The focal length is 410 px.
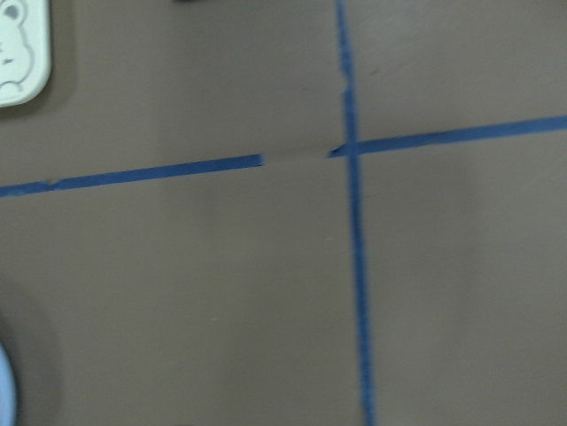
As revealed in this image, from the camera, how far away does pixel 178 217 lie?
335mm

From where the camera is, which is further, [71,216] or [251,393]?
[71,216]

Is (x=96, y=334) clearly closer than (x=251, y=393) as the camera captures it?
No

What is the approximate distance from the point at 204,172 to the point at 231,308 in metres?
0.112

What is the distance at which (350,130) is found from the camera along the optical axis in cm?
31.3

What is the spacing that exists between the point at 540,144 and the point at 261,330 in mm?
247

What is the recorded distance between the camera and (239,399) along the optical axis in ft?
1.068

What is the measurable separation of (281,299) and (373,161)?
12.8 centimetres

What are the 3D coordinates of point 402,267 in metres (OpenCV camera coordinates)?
(0.089, 0.042, 0.305)

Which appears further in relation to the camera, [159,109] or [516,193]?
[159,109]

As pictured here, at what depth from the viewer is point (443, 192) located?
0.986 ft

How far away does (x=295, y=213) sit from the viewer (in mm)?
319

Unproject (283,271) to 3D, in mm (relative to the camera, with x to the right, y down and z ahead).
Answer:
(0, 47, 321)

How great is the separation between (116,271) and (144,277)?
0.026 metres

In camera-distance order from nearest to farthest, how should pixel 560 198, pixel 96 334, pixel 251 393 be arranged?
pixel 560 198 → pixel 251 393 → pixel 96 334

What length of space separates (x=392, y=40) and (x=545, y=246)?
0.610 feet

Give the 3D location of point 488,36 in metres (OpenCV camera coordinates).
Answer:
(0.149, -0.127, 0.296)

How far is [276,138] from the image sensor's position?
322mm

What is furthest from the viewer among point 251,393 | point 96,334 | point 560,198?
point 96,334

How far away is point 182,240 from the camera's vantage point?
0.335m

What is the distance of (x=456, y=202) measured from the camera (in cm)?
29.9

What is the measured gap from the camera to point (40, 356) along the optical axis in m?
0.352

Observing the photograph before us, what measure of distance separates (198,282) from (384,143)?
0.603 feet
